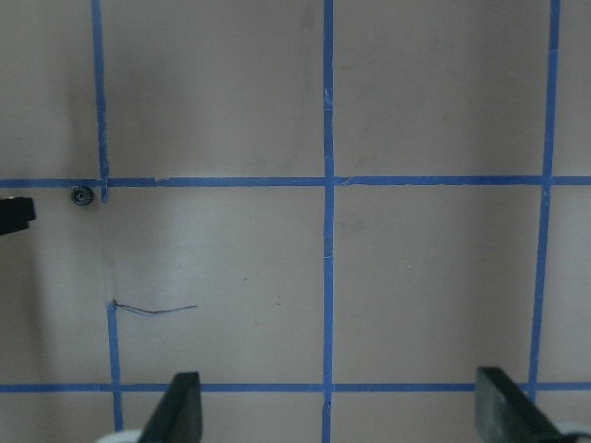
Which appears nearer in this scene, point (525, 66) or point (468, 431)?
point (525, 66)

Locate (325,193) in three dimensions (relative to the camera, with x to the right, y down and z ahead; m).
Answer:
(0.033, -0.031, 0.499)

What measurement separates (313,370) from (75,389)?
0.921 ft

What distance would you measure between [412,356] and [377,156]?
23.5 cm

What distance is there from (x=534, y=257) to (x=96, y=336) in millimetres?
506

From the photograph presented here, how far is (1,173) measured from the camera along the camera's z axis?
1.639ft

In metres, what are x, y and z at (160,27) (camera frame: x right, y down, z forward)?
(-0.142, -0.204, 0.475)

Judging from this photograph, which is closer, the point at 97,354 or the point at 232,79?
the point at 232,79

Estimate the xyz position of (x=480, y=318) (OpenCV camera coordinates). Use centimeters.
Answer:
(21.2, 11.2, 51.6)

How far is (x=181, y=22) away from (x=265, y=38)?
0.09 m

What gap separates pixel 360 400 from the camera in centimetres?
53.4

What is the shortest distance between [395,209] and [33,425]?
0.49m

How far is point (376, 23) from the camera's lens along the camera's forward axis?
471 mm

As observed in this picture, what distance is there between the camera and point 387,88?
481 millimetres

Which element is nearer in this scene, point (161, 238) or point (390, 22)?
point (390, 22)

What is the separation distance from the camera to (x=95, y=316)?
20.50 inches

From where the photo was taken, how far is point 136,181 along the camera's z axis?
1.637ft

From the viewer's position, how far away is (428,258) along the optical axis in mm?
507

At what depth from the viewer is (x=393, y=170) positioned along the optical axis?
49.4 centimetres

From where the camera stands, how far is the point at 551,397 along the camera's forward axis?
530 mm

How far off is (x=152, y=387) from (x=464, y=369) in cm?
36.6
